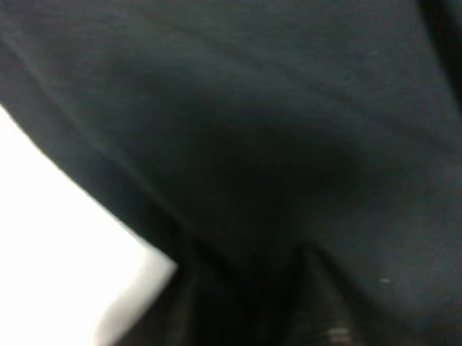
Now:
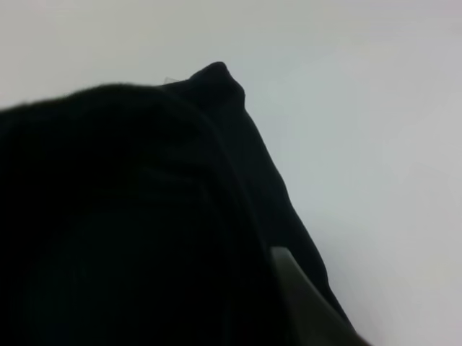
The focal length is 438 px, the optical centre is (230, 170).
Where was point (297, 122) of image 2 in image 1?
out of view
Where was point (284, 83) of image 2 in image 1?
out of view
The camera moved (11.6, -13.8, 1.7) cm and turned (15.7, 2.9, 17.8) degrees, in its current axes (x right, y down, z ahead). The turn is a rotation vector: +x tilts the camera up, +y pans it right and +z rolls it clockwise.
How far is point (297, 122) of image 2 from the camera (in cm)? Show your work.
Match in image 1: out of view, so can't triangulate
Depth ≈ 28.3 cm
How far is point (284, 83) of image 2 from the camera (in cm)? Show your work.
Match in image 1: out of view, so can't triangulate
Depth ≈ 29.0 cm
